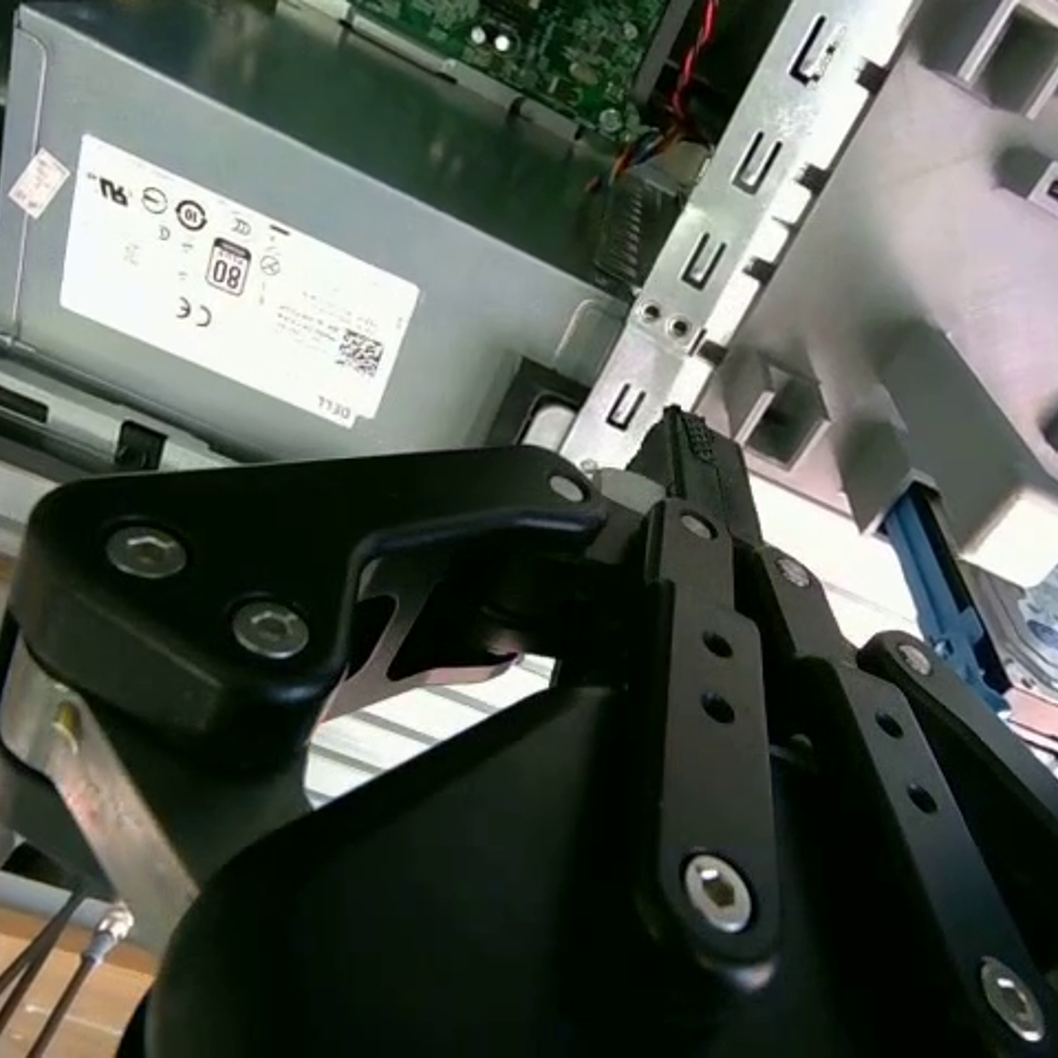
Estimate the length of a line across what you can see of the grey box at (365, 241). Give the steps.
Real span ≈ 13.5 cm
Edges: (0, 206), (594, 264)
Apparent span = √((594 - 0)² + (264 - 206)²) = 597 px
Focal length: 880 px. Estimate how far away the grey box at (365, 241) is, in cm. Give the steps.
Distance from the camera = focal length × real span / apparent span = 880 × 13.5 / 597 = 19.9 cm
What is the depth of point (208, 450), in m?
0.218
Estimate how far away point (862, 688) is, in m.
0.101
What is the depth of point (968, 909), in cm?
7.4
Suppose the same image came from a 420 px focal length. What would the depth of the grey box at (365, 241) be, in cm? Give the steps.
Distance from the camera = focal length × real span / apparent span = 420 × 13.5 / 597 = 9.5 cm
